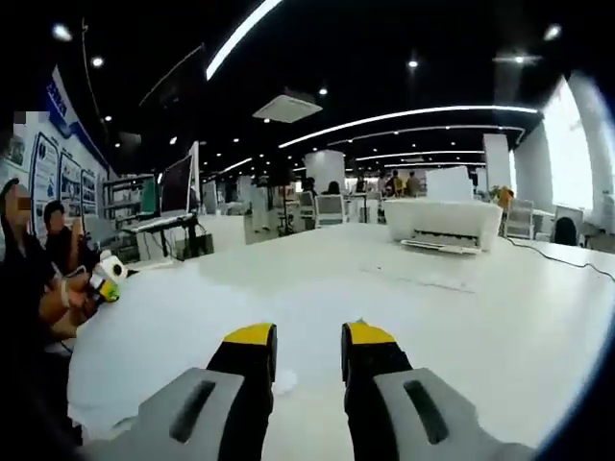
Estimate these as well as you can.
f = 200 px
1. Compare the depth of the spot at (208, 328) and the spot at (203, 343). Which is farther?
The spot at (208, 328).
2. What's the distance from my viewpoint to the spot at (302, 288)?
~0.385m.
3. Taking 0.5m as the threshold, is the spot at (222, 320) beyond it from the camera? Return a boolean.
False
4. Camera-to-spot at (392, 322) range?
~0.248m.
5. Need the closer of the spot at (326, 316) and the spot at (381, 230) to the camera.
The spot at (326, 316).
